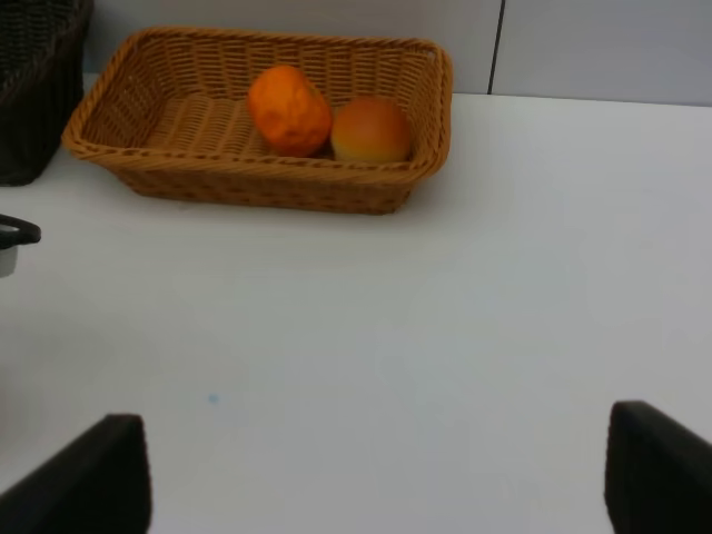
Tell me the distance from the viewpoint to the surface at 69,260. A rough figure will do.
48 centimeters
From where the camera sits, does the surface at 422,141 lie nearer than the surface at 156,105? Answer yes or no.
yes
Which one is closer up, the surface at 130,219 or the surface at 515,116?
the surface at 130,219
please estimate depth for the surface at 652,284
A rough figure will do.
45 centimeters
